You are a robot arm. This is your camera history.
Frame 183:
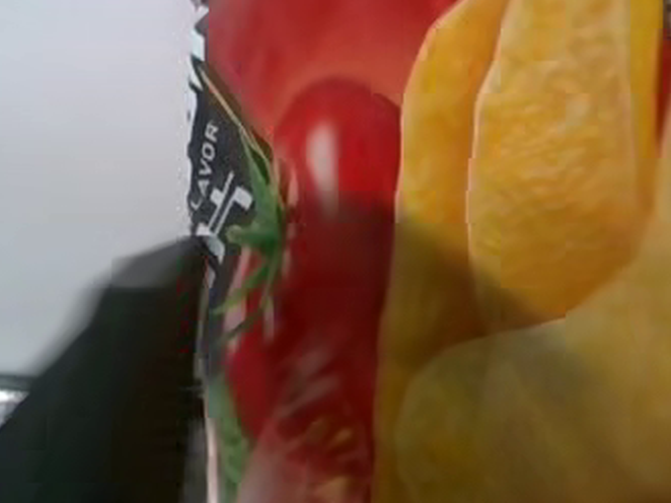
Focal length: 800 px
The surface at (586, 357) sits 7 cm from the camera.
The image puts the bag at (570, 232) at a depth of 7 cm.
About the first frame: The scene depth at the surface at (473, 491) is 8 cm.
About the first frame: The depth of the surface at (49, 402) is 7 cm.
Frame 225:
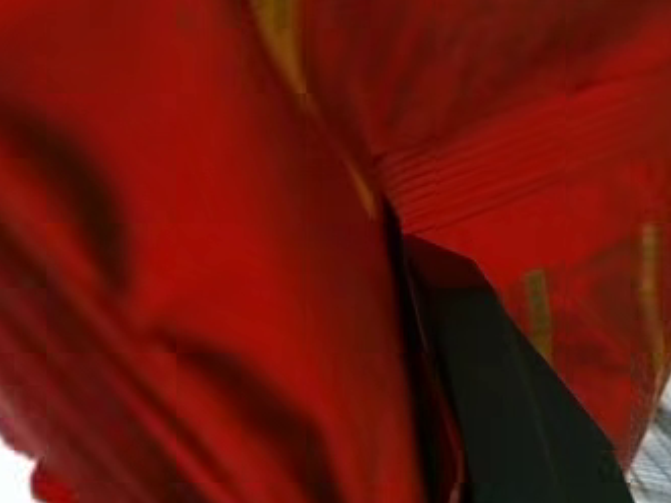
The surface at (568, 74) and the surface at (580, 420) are 6 cm apart.
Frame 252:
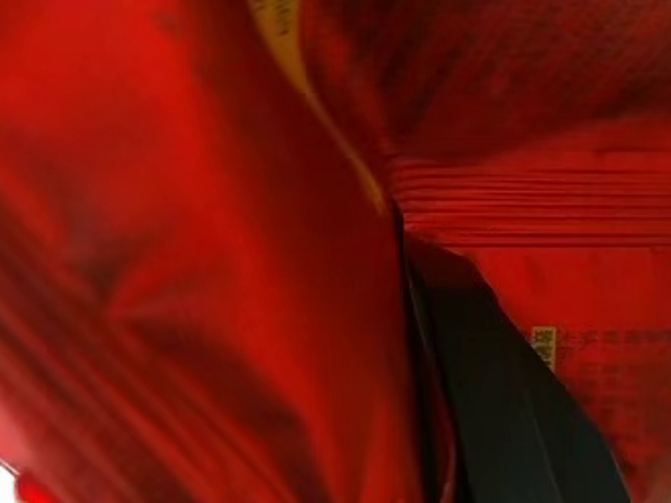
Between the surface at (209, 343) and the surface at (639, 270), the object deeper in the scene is the surface at (639, 270).
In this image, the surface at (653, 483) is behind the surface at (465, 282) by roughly 3 cm.
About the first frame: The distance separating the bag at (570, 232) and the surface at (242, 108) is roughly 5 cm.
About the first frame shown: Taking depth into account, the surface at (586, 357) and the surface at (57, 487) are 5 cm apart.
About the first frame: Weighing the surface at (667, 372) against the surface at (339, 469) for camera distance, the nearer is the surface at (667, 372).
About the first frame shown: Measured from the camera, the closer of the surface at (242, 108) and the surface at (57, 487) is the surface at (57, 487).
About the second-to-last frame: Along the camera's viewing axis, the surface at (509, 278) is 11 cm out.
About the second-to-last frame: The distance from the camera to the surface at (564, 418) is 7 cm.
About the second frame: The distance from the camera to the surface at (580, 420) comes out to 7 cm.
